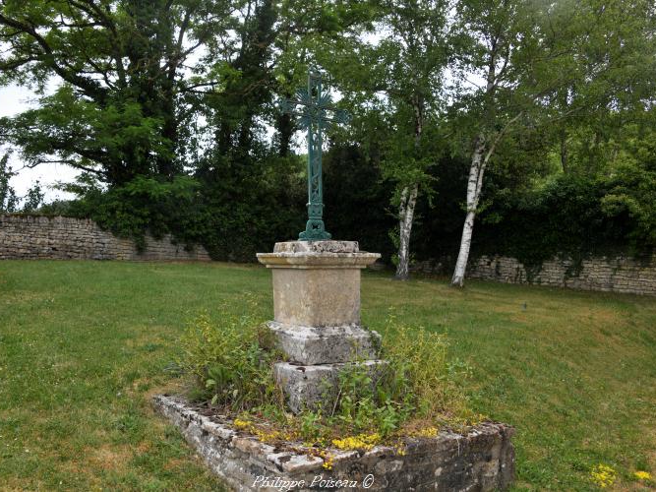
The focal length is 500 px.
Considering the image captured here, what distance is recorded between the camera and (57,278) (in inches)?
415

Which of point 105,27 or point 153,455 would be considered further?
point 105,27

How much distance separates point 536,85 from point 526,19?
1762mm

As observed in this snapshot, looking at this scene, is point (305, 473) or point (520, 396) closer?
point (305, 473)

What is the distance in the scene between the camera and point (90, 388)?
5111mm

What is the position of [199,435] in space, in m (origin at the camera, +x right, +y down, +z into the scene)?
(-1.10, 1.61, 4.25)

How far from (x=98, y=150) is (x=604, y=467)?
56.6 feet

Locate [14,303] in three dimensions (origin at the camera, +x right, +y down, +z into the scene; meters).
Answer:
(-5.34, 0.98, 8.39)

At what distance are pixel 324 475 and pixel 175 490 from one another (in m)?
1.17

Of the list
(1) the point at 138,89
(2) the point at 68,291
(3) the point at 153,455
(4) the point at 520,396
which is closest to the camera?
(3) the point at 153,455

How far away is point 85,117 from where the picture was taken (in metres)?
15.9

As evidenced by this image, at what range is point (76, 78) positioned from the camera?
17.8 metres

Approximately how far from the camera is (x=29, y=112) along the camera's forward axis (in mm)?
15853

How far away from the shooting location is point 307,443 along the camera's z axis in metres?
3.78

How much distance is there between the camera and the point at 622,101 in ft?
45.9

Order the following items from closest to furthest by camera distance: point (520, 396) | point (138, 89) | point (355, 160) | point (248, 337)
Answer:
1. point (248, 337)
2. point (520, 396)
3. point (138, 89)
4. point (355, 160)

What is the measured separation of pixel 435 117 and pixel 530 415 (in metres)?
10.2

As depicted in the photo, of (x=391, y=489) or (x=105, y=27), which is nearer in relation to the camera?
(x=391, y=489)

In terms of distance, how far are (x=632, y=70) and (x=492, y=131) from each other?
364cm

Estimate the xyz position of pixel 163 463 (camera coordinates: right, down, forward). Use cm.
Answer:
(-133, 176, 403)

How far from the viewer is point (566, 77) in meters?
13.5

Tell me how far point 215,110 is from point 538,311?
536 inches

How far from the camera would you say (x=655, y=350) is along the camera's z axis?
36.4 feet
